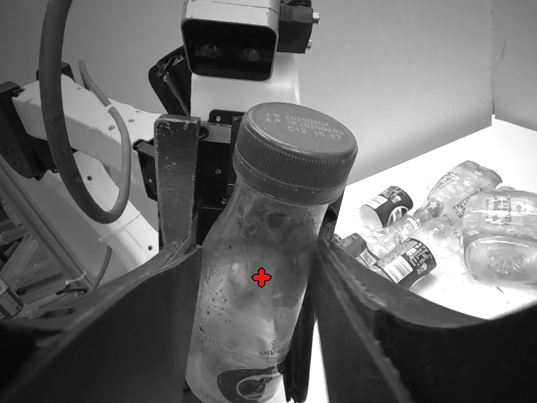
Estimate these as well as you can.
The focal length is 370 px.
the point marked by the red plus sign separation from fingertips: 19 mm
